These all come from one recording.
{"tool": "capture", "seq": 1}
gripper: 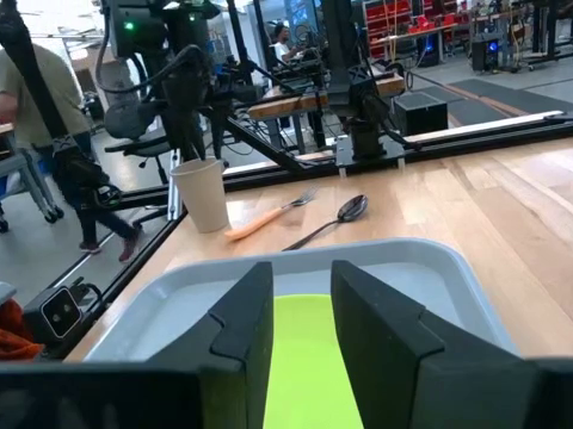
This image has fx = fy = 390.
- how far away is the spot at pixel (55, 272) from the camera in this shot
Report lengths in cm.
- 268 centimetres.
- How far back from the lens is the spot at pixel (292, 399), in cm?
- 28 centimetres.
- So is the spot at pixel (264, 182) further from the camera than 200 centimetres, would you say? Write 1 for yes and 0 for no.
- 0
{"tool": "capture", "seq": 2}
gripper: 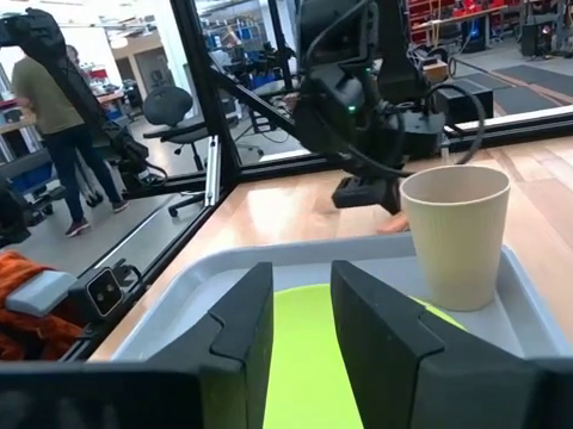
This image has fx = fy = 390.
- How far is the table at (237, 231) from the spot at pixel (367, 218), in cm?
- 20 centimetres.
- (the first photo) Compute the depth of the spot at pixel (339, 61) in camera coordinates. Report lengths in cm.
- 68 centimetres.
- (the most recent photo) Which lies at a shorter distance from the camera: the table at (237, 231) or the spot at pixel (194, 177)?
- The table at (237, 231).
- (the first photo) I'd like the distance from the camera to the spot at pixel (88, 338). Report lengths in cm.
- 42 centimetres.
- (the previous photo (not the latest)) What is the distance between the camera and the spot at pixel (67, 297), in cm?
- 42 centimetres.
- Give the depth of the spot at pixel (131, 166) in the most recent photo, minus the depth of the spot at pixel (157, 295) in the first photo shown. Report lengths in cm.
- 42 centimetres.
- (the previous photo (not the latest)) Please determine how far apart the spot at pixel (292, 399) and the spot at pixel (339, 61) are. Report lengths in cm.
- 57 centimetres.
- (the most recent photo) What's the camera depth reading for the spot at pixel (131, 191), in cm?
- 89 centimetres.
